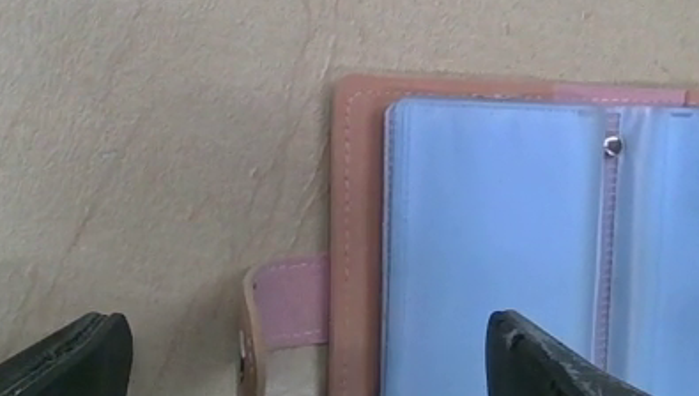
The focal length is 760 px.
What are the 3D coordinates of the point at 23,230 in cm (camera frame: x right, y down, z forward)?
(-6.8, 0.7, 15.8)

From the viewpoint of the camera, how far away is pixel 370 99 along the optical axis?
18.1 centimetres

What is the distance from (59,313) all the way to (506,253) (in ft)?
0.347

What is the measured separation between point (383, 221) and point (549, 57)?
0.208ft

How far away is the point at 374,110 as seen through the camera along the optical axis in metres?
0.182

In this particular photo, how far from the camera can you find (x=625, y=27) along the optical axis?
20.5cm

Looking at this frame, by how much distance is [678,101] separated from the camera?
0.210 metres

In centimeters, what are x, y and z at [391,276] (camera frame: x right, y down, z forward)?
(1.0, 1.9, 17.9)

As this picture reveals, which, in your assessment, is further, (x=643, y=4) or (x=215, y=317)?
(x=643, y=4)

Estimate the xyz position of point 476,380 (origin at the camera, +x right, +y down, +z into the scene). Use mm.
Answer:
(32, 46, 189)

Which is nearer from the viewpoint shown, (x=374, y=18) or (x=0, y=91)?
(x=0, y=91)

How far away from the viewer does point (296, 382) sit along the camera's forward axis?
0.595ft

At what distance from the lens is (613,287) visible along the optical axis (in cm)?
20.5

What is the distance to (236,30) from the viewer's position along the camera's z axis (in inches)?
6.67

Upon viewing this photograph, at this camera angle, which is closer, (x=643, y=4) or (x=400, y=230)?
(x=400, y=230)

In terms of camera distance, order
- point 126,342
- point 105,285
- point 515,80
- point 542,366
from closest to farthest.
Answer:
point 542,366
point 126,342
point 105,285
point 515,80

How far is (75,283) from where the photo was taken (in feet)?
0.533

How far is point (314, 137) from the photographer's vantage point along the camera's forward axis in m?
0.178

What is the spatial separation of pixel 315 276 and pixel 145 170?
4.7 centimetres

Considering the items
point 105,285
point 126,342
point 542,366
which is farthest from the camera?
point 105,285

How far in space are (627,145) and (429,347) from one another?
7.7cm

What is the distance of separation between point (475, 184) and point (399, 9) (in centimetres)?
4.6

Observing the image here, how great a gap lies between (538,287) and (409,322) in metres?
0.038
